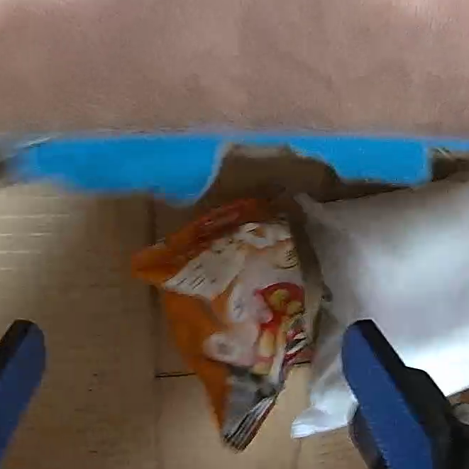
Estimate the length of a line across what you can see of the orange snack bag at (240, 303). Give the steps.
Actual size ≈ 7.3 cm
Opposite edges: (195, 220), (283, 383)
Size in the image = √((283 - 195)² + (383 - 220)²) = 185 px
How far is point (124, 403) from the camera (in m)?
0.233
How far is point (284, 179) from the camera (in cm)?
19.7
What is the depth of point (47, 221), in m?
0.200
